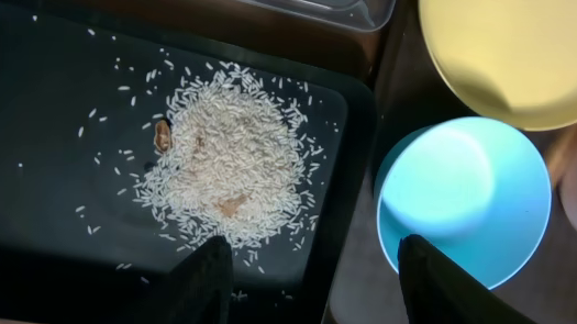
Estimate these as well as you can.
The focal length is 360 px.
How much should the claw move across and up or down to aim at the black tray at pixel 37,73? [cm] The move is 17.5 centimetres to the left and 0.5 centimetres up.
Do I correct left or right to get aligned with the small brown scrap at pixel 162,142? Left.
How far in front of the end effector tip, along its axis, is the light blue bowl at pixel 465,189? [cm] 15.4 centimetres forward.
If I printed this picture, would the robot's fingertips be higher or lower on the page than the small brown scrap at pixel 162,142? In the picture, the robot's fingertips appear lower than the small brown scrap at pixel 162,142.
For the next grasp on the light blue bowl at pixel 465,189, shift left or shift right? Pretty sure it's right.
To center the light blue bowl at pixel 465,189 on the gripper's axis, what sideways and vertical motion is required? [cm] To line the gripper up with the light blue bowl at pixel 465,189 in its own frame, it should move 11.7 centimetres to the right and 9.0 centimetres down.
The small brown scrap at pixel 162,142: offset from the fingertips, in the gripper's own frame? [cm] In gripper coordinates, the offset from the fingertips to the small brown scrap at pixel 162,142 is 10.1 centimetres to the left, 4.2 centimetres down and 14.0 centimetres forward.
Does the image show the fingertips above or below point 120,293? The fingertips appear above point 120,293 in the image.
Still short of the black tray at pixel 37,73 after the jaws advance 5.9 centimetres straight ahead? yep
